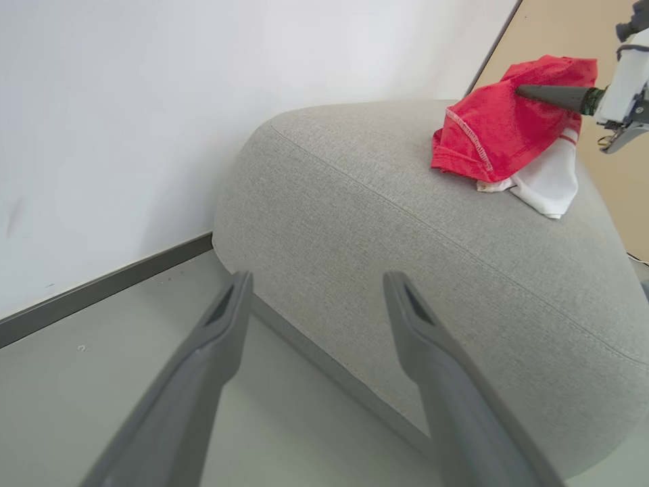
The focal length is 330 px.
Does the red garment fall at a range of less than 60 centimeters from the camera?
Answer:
Yep.
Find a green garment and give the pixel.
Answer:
I don't see a green garment.
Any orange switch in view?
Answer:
Nope.
